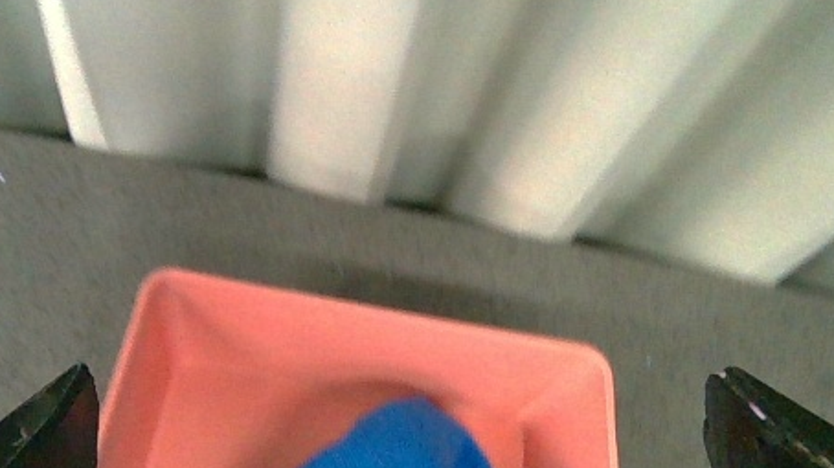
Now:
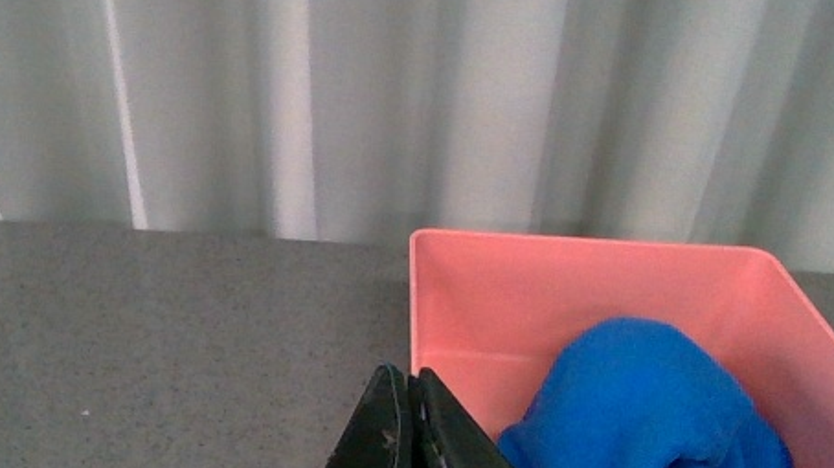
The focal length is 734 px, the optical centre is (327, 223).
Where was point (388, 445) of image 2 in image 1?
on the gripper
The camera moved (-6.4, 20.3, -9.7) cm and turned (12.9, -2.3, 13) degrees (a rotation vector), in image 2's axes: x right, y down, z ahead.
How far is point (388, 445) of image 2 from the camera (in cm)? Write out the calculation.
Match in image 1: it moves with the camera, so can't triangulate
Depth by eye ~ 8.1 cm
